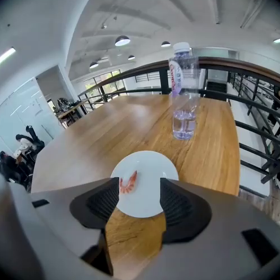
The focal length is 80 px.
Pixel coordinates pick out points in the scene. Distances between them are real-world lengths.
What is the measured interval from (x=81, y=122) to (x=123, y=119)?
16.02 inches

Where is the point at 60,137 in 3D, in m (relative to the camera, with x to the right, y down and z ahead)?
(-0.571, -0.014, 0.484)

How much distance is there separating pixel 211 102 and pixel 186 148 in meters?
0.329

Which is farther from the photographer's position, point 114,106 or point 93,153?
point 114,106

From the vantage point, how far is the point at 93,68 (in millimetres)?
3840

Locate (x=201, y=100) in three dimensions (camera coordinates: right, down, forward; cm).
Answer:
(31.2, -19.6, 35.1)

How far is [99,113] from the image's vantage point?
0.581 metres

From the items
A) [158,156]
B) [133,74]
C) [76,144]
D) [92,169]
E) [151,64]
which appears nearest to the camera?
[158,156]

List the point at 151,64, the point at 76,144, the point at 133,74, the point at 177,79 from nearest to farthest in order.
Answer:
the point at 177,79
the point at 76,144
the point at 151,64
the point at 133,74

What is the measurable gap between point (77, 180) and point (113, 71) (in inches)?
290.64

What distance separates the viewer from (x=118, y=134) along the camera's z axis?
31.4cm

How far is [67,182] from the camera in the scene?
205 millimetres

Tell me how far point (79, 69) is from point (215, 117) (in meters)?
6.240

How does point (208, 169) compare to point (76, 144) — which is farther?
point (76, 144)

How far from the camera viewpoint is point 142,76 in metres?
5.755

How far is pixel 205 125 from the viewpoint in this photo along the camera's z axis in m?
0.228

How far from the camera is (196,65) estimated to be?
109mm

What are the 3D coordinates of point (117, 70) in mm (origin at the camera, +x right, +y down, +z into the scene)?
(-1709, -5264, 5306)

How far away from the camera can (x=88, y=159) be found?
258 millimetres

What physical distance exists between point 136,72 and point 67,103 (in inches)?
79.96

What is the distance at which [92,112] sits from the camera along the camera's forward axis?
0.656 m

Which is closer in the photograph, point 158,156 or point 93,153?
point 158,156

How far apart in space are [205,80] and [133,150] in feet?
16.971
